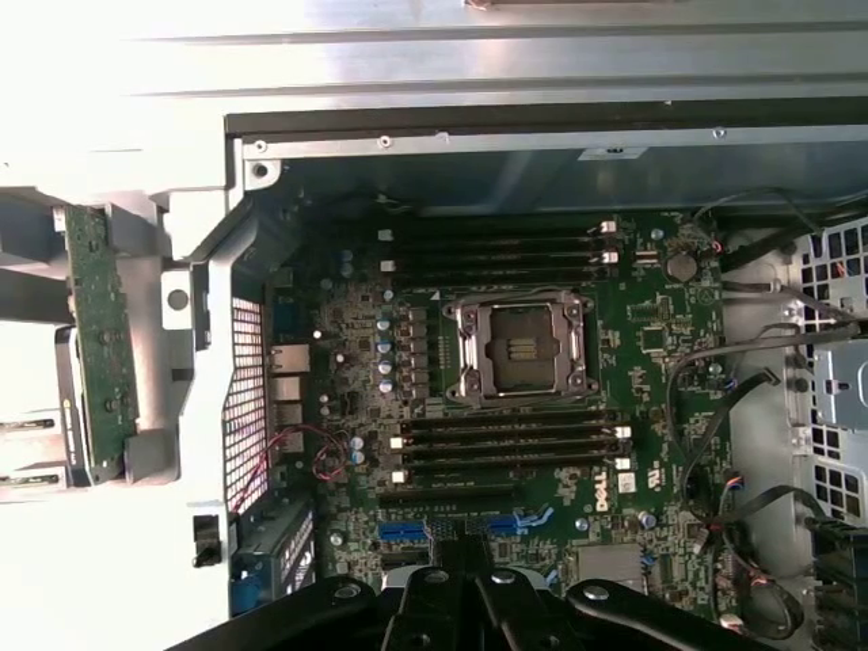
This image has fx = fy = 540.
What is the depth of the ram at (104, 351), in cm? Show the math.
True span ~ 16.3 cm
Endpoints: (89, 207), (118, 477)
Span in the image = sqrt((118 - 89)**2 + (477 - 207)**2) = 272 px
Depth = focal length * true span / span in the image = 540 * 16.3 / 272 = 32.4 cm
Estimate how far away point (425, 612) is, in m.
0.091
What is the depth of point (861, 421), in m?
0.284
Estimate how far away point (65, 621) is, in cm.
36.6
